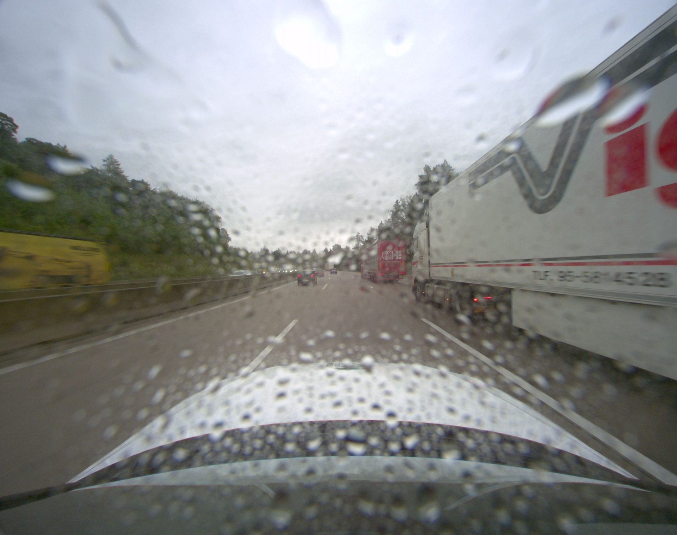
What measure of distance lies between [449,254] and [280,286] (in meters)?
17.7

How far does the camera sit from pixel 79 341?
5739 mm

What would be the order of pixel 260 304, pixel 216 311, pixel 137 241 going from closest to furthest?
pixel 216 311 < pixel 260 304 < pixel 137 241

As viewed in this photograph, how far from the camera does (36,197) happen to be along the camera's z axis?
39.3 metres

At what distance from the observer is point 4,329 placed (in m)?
4.95

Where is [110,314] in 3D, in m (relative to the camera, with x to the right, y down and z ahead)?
(-6.58, 1.34, 7.16)

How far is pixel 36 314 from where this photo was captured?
5.48 m

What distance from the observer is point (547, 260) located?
3.85 metres

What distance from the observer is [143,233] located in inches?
1816

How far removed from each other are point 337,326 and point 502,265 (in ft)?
13.5

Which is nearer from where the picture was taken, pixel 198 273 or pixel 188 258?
pixel 198 273

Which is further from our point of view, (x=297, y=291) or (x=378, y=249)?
(x=378, y=249)

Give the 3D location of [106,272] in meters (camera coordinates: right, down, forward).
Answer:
(-18.10, 0.52, 19.40)

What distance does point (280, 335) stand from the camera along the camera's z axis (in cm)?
589

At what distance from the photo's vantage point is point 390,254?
22.2 meters

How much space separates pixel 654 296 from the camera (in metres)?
2.64

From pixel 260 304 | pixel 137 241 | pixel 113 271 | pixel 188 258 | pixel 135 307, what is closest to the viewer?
pixel 135 307

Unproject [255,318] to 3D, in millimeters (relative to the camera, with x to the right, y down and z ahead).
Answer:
(-2799, 1651, 8053)

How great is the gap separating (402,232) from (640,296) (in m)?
19.9

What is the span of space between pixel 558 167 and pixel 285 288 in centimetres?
1967

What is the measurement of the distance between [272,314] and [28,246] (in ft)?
56.0

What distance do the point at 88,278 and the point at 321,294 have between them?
55.7 feet

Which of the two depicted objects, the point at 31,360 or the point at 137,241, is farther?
the point at 137,241
